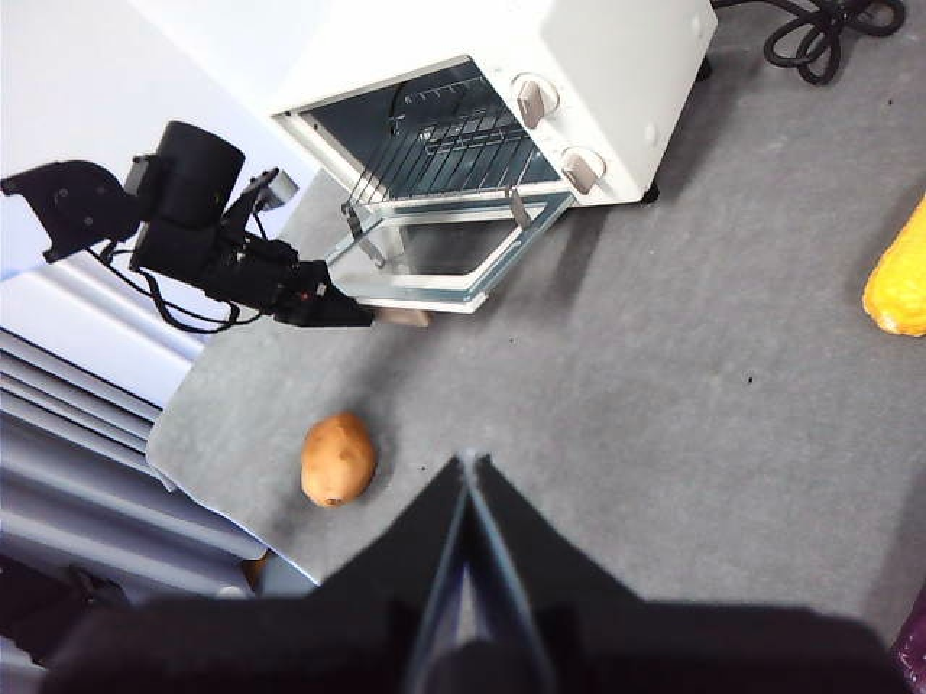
camera depth of the table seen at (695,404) ... 45 cm.
width across the potato ... 7 cm.
farther from camera (the potato vs the cream oven) ... The potato.
